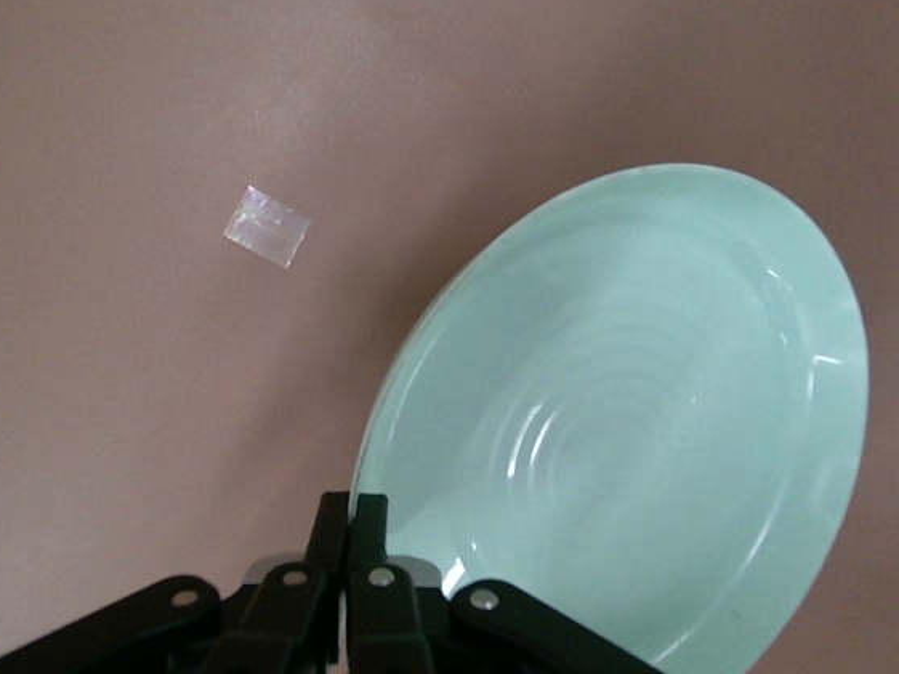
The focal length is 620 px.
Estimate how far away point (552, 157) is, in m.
0.247
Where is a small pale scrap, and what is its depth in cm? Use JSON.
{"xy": [266, 224], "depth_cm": 25.3}
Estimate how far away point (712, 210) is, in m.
0.164
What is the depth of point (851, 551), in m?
0.286
